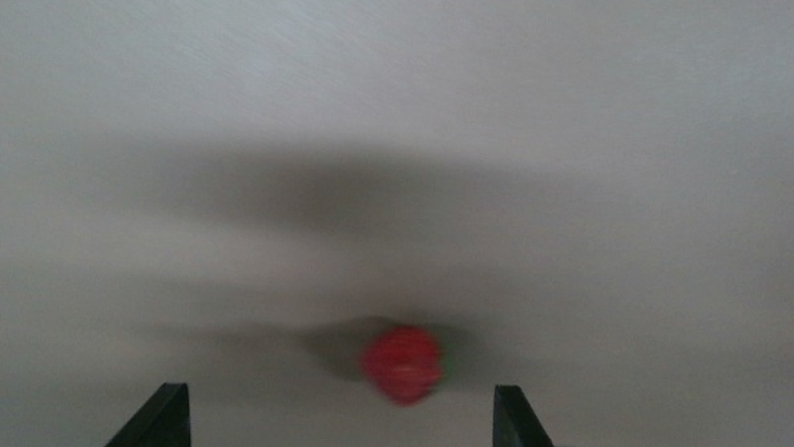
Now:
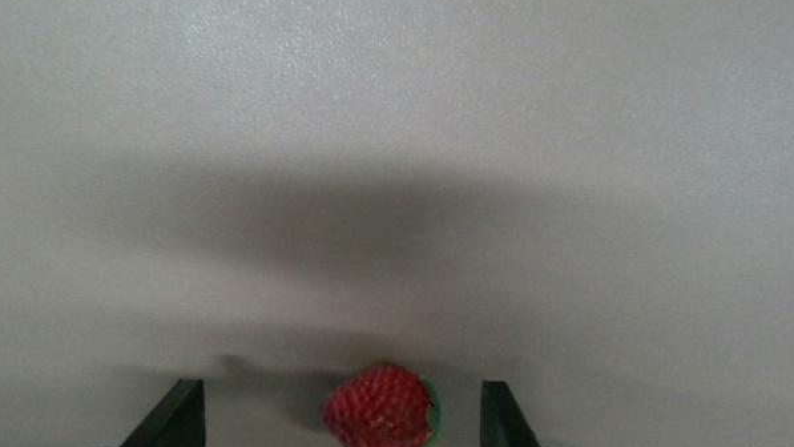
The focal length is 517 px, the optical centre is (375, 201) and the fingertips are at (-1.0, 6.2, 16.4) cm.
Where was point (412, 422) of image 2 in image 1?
[428, 369]
